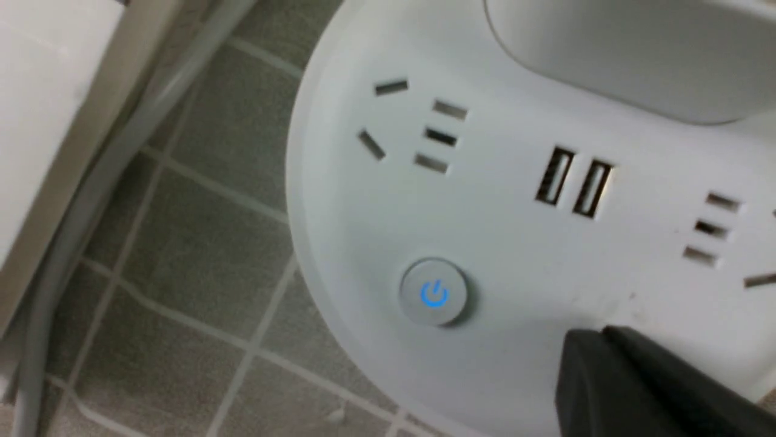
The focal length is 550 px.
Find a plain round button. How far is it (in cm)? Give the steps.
Position in the image: (432, 293)
Edge pixels: (399, 292), (467, 292)
Span in pixels = 467 - 399 = 68 px
Actual span ~ 1.5 cm
Distance = focal length * actual span / span in pixels = 550 * 1.5 / 68 = 12.1 cm
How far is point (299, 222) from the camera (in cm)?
13.1
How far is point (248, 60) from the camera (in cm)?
15.3
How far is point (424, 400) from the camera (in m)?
0.133
